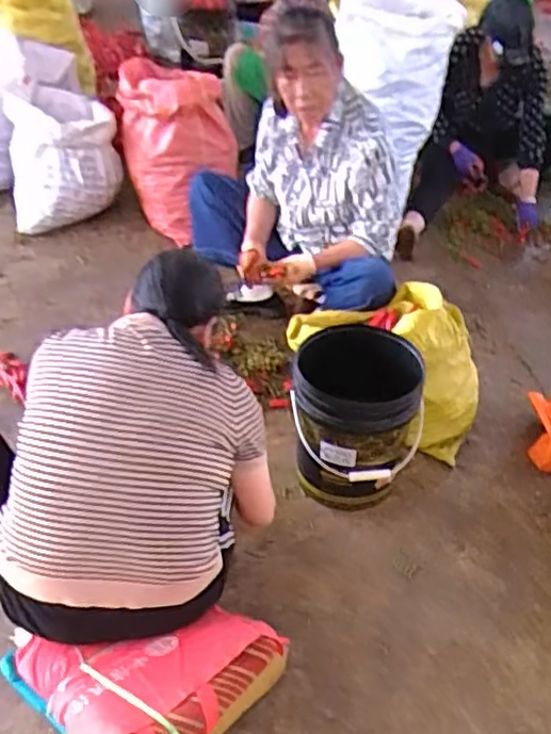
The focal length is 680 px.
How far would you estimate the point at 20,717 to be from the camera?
4.046ft

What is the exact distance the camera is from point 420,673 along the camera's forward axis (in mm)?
1318

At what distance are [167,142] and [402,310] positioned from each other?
107.4cm

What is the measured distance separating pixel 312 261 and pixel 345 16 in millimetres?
973

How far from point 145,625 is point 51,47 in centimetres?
201.4

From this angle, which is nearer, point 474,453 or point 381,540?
point 381,540

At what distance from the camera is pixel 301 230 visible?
78.25 inches

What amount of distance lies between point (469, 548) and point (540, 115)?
1.729m

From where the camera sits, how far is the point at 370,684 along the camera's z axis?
1.307 metres

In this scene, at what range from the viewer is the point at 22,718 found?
48.45 inches

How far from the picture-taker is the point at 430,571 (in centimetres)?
152.5

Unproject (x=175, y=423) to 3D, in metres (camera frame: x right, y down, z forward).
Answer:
(-0.171, 0.106, 1.222)

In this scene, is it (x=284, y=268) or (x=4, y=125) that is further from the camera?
(x=4, y=125)

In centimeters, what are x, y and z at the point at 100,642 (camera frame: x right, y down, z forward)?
(-31.6, 50.4, 121.6)

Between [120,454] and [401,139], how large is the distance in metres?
1.549

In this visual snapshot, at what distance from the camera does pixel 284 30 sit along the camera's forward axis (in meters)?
1.656

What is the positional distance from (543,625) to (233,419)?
0.829 metres

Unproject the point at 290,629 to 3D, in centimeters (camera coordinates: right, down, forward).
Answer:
(3.1, 56.9, 140.9)

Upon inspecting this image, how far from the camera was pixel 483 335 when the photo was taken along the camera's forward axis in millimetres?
2250

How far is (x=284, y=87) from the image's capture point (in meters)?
1.726

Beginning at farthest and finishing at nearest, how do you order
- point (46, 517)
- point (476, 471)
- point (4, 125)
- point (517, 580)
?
1. point (4, 125)
2. point (476, 471)
3. point (517, 580)
4. point (46, 517)

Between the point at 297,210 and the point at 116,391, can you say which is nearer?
the point at 116,391

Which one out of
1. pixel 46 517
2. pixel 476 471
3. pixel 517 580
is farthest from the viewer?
pixel 476 471
